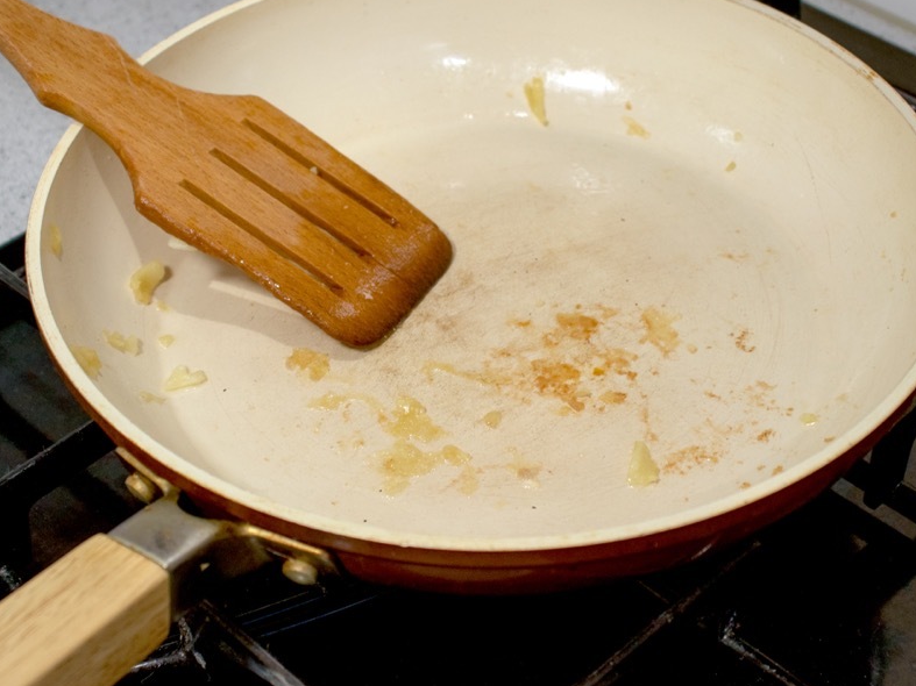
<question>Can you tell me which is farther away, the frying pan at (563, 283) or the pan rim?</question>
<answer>The frying pan</answer>
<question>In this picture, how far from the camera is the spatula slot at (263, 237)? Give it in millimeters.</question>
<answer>Roughly 549 mm</answer>
